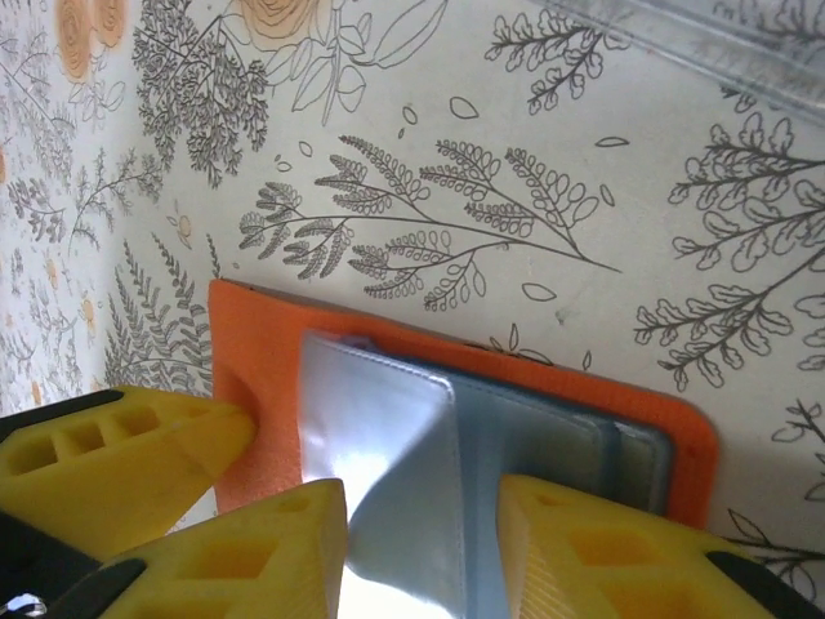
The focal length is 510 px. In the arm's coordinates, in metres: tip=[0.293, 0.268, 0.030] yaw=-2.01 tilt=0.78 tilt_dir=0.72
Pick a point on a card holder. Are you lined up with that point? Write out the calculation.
Card holder: pixel (379, 424)
Going straight down, the gripper lands at: (460, 477)
Error right in the image ≈ -0.022 m
Error up in the image ≈ 0.006 m
Image right, in the arm's axes = (cos(yaw), sin(yaw)) = (cos(-2.01), sin(-2.01)) = (-0.425, -0.905)
Image up, in the arm's axes = (-sin(yaw), cos(yaw)) = (0.905, -0.425)
Move = error right * image right + error up * image up = -0.022 * (-0.425, -0.905) + 0.006 * (0.905, -0.425) = (0.015, 0.017) m
Goal = tip + move = (0.293, 0.268) + (0.015, 0.017) = (0.308, 0.285) m
Length of the move = sqrt(0.015^2 + 0.017^2) = 0.023 m
Lined up (within 0.02 m)? 0.023 >= 0.02, so no
